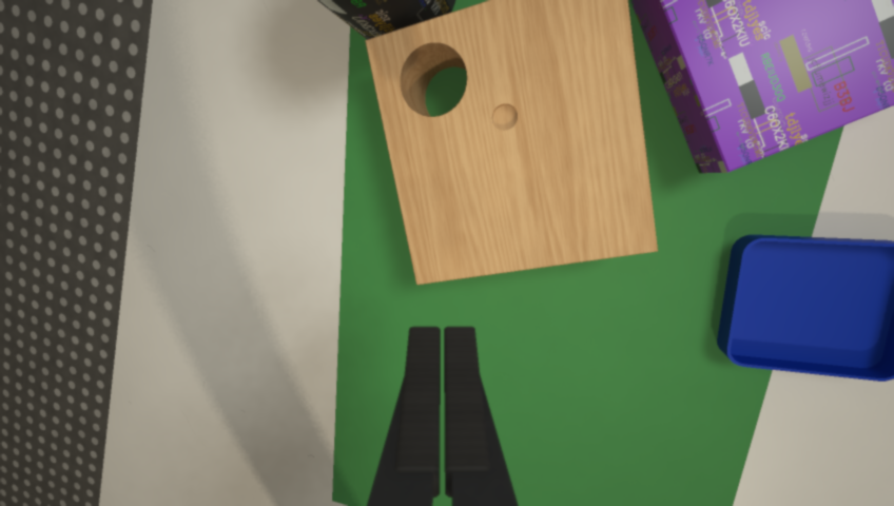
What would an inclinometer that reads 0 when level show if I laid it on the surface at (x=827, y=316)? 0 degrees
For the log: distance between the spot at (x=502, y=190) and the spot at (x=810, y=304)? 19.1 centimetres
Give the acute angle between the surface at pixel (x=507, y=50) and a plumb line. 90 degrees
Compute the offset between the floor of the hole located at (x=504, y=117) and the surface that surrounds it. 0.4 centimetres
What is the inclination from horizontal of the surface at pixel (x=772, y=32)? 0 degrees
